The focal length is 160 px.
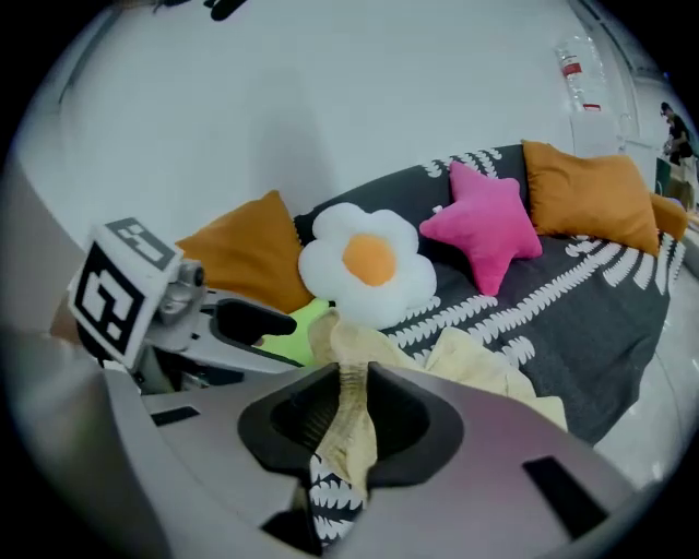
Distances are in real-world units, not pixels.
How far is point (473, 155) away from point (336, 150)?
44.3cm

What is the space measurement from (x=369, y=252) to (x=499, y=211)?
32.6 cm

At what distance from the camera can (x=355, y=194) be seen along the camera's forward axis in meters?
0.456

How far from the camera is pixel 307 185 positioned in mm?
453

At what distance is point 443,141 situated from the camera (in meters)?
0.397

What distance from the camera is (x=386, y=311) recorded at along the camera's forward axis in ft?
1.142

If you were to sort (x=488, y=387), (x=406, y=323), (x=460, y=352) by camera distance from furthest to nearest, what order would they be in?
(x=406, y=323) → (x=460, y=352) → (x=488, y=387)

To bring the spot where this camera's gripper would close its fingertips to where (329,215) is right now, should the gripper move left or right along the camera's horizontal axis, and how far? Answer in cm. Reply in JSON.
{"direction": "left", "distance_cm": 5.3}

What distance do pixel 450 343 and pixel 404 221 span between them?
308 mm

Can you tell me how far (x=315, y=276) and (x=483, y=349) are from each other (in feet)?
1.199

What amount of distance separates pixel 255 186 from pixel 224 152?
0.151 metres

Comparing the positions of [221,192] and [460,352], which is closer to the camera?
[460,352]

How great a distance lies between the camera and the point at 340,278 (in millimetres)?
377

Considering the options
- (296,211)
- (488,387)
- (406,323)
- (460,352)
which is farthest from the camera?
(296,211)

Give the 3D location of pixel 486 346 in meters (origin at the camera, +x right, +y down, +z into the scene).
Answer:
(0.229, 0.115, 0.225)

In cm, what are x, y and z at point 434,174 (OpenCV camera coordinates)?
(24.4, -31.4, 41.4)

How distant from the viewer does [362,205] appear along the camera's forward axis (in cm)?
44.6

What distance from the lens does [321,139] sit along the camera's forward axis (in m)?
0.381

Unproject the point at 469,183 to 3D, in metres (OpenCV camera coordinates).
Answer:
(0.303, -0.248, 0.341)

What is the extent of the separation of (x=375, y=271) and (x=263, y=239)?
0.947 ft

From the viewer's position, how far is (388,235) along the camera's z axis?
402 millimetres

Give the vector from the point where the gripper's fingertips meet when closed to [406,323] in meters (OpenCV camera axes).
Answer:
(0.125, 0.043, 0.234)

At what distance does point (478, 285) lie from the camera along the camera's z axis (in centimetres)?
33.2

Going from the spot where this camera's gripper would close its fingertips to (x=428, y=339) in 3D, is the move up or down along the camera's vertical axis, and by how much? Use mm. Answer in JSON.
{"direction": "down", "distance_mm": 61}

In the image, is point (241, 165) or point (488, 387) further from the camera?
point (241, 165)

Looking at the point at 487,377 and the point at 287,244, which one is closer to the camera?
the point at 487,377

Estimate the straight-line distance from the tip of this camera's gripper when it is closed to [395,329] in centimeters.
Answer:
25.9
